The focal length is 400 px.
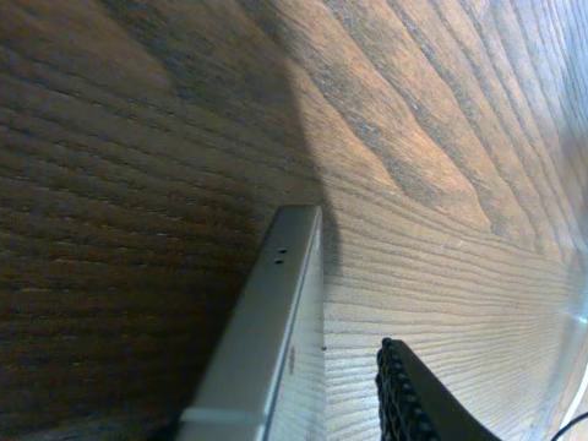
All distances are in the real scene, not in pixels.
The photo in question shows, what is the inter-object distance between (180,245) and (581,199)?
0.33m

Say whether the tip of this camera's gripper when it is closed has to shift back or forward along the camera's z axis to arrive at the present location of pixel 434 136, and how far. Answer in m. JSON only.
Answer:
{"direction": "forward", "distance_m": 0.033}

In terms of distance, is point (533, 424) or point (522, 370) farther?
point (533, 424)

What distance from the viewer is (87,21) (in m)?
0.06

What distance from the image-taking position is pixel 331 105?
3.75 inches

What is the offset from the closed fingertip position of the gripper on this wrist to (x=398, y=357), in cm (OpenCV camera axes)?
(1.5, -0.6, -1.5)

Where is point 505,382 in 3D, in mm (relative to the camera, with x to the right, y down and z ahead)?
(158, 122, 284)

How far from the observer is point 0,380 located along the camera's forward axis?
2.52 inches

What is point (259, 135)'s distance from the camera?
84mm

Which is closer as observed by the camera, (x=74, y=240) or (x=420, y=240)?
(x=74, y=240)

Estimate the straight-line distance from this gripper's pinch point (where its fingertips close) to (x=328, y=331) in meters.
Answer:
0.02

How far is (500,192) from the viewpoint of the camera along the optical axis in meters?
0.18

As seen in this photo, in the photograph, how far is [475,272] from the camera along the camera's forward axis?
0.18m

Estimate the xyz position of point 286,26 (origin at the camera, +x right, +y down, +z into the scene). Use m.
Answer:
(-0.001, -0.040, 0.081)

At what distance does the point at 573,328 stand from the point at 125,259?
543 mm

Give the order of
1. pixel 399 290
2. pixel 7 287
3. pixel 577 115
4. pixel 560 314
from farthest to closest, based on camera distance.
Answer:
pixel 560 314, pixel 577 115, pixel 399 290, pixel 7 287

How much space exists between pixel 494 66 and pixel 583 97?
137 mm

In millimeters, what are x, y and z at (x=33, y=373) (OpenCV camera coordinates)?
(-42, 24, 67)

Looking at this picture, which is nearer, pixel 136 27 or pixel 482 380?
pixel 136 27

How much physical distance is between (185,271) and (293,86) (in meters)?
0.04

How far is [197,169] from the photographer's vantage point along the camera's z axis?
7.7 cm

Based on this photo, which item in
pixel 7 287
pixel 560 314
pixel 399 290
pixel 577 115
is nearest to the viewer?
pixel 7 287

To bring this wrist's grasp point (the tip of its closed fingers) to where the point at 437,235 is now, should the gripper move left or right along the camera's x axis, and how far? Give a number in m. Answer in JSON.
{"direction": "right", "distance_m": 0.048}

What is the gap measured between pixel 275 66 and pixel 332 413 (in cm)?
11.0

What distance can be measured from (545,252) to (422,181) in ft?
0.63

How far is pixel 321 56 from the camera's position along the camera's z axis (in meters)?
0.09

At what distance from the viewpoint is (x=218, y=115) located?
7.6 centimetres
